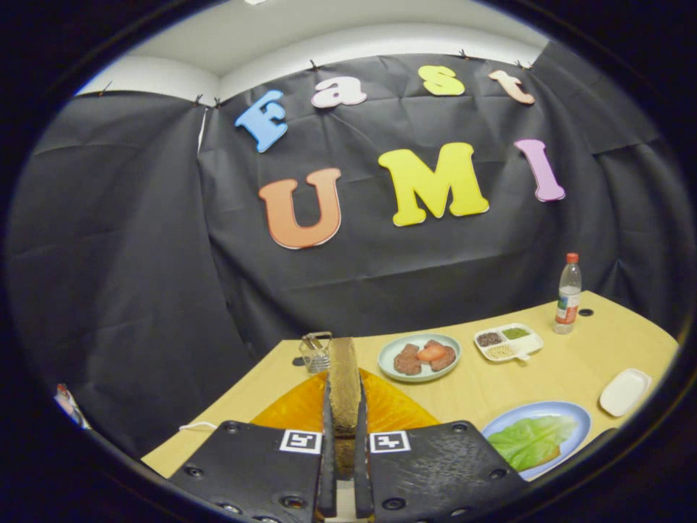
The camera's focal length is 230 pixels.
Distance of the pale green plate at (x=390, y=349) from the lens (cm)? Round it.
58 centimeters.
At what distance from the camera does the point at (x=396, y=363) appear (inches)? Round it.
20 inches.
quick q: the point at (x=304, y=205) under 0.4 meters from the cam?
No.
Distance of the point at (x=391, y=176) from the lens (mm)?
775 millimeters.
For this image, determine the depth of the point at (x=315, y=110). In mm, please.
768 millimeters.
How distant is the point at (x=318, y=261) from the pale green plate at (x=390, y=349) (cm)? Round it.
43 centimeters.
